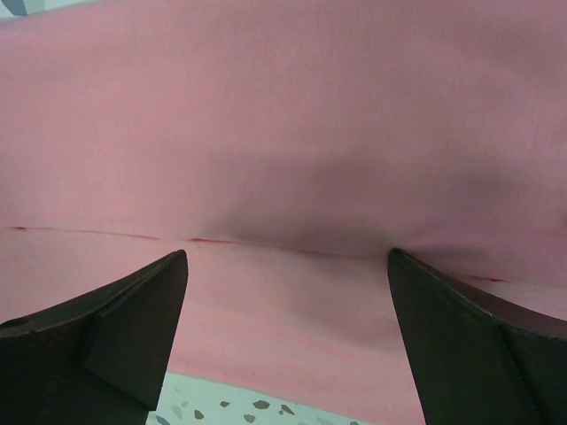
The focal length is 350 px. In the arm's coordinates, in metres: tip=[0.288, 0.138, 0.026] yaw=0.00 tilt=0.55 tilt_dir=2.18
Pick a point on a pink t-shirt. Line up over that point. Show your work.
Pink t-shirt: at (284, 141)
Where the gripper would land: (299, 241)
Offset right in the picture ≈ -0.006 m
Offset up in the picture ≈ 0.047 m
Picture right, in the arm's axes = (cos(yaw), sin(yaw)) = (cos(0.00), sin(0.00)) = (1.000, 0.000)
Picture up, in the arm's axes = (-sin(yaw), cos(yaw)) = (0.000, 1.000)
Move = offset right × picture right + offset up × picture up = -0.006 × (1.000, 0.000) + 0.047 × (0.000, 1.000) = (-0.006, 0.047) m
Goal = tip + move = (0.288, 0.138) + (-0.006, 0.047) = (0.282, 0.185) m
Distance to move = √((-0.006)² + 0.047²) = 0.047 m
Lined up before moving (within 0.02 m)? 0.047 ≥ 0.02, so no
